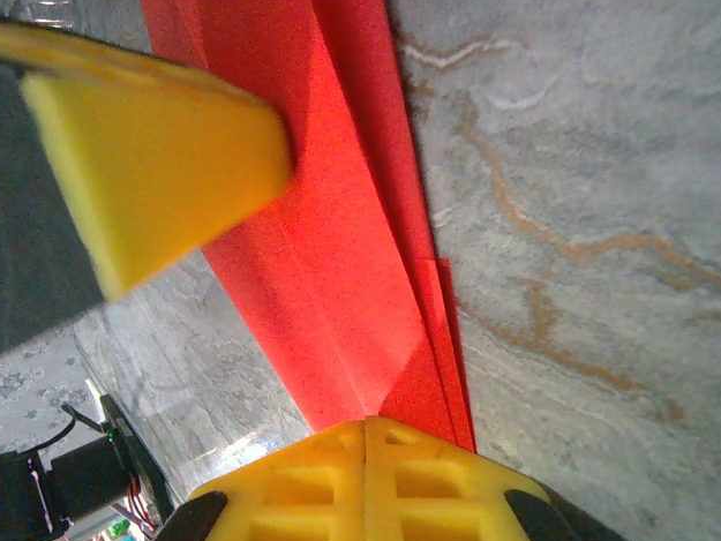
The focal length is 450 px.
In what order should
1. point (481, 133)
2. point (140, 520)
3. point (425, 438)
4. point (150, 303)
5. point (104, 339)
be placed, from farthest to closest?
point (140, 520) → point (104, 339) → point (150, 303) → point (425, 438) → point (481, 133)

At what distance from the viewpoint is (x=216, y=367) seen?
169mm

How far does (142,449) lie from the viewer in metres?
0.397

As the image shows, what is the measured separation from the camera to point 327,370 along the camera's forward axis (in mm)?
97

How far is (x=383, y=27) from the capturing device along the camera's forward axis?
62mm

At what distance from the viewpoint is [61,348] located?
0.673 metres

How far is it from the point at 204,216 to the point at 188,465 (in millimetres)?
240

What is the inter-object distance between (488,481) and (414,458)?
0.012 meters

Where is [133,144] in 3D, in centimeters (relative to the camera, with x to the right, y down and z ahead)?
(-3.3, -1.8, 6.4)

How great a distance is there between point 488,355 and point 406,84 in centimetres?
4.1

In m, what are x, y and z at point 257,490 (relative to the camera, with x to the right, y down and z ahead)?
(-0.015, 0.032, 0.065)

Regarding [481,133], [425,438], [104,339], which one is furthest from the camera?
[104,339]

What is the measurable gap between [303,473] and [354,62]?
2.47 inches

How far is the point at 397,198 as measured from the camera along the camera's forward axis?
6.7cm

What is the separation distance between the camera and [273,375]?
129 mm

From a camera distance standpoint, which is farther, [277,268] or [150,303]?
[150,303]

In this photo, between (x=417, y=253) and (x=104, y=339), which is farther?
(x=104, y=339)

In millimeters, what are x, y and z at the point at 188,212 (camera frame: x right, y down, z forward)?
(-28, -9, 74)

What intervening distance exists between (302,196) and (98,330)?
0.418 meters

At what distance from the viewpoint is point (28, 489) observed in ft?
1.232

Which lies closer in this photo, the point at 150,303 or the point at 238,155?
the point at 238,155

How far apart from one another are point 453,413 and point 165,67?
0.076 m

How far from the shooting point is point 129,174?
6.5 cm
